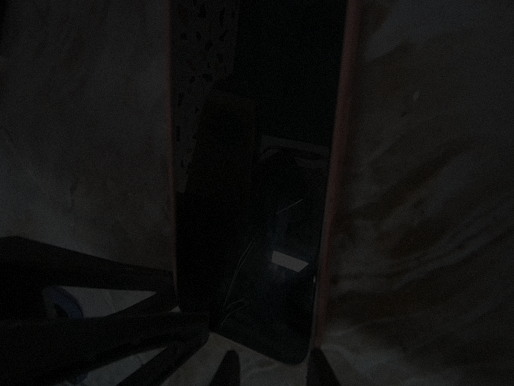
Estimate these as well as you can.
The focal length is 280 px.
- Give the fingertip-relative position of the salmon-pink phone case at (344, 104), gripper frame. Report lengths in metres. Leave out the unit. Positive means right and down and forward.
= [+0.025, -0.074, +0.038]
